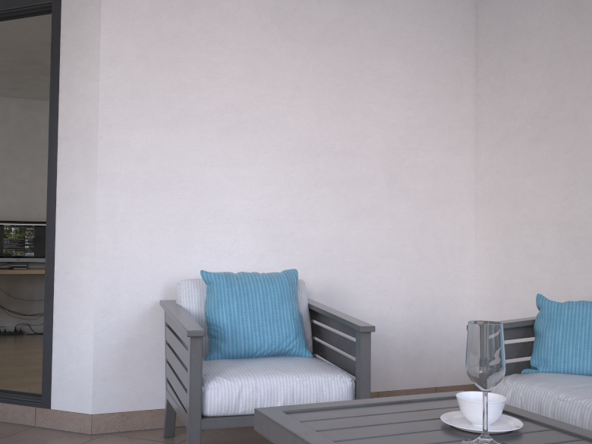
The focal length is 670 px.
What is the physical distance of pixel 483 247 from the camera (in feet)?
13.6

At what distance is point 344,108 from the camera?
3860 mm

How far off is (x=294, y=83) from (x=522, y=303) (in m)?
1.78

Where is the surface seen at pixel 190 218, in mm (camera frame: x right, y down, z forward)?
(-548, -16, 3469)

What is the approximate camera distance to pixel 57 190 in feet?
11.0

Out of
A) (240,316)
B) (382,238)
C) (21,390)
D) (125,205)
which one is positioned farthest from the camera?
(21,390)

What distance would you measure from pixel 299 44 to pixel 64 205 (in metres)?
1.54

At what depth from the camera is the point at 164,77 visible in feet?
11.3

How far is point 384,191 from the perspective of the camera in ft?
13.0

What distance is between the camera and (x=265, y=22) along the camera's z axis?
3674 mm

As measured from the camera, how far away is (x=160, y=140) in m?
3.42

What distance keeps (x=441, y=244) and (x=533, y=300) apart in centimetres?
63

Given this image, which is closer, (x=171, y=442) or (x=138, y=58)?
(x=171, y=442)

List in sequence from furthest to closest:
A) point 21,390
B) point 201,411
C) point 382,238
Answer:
point 21,390 → point 382,238 → point 201,411

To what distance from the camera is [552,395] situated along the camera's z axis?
100 inches

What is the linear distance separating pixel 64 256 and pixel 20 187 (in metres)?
4.76

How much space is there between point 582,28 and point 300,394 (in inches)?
92.3

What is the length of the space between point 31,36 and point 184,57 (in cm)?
252

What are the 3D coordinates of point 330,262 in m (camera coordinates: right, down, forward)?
(0.19, 0.23, 3.79)

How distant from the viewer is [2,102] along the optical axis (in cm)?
757

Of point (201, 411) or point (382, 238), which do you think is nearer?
point (201, 411)

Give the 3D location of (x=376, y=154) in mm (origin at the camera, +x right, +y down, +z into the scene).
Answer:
(470, -393, 3937)

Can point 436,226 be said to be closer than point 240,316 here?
No
